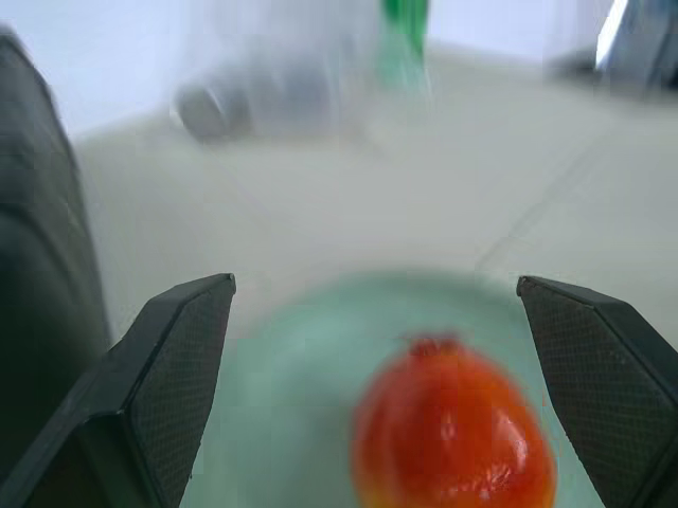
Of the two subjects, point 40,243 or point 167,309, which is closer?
point 167,309

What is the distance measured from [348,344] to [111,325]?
0.432ft

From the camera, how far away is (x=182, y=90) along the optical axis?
1.341 ft

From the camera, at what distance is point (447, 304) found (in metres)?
0.223

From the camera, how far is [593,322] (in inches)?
2.90

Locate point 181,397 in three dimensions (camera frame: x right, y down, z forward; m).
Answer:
(-0.026, 0.024, 0.070)

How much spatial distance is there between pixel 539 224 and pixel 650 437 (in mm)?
260

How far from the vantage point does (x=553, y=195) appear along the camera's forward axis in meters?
0.327

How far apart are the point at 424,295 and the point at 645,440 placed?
16.6cm

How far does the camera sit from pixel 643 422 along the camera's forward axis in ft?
0.201

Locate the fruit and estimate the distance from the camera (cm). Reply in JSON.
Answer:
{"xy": [456, 424], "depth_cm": 12.7}

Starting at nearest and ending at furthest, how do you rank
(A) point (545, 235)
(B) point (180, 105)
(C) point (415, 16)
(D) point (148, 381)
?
1. (D) point (148, 381)
2. (A) point (545, 235)
3. (B) point (180, 105)
4. (C) point (415, 16)

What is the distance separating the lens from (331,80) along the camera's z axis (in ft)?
1.382

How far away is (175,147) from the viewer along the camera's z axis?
0.401m

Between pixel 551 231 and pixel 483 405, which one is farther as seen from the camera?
pixel 551 231

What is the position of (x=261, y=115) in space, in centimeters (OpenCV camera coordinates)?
(-7.7, -13.9, 41.5)

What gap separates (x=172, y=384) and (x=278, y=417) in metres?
0.123

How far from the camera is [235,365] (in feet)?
0.630
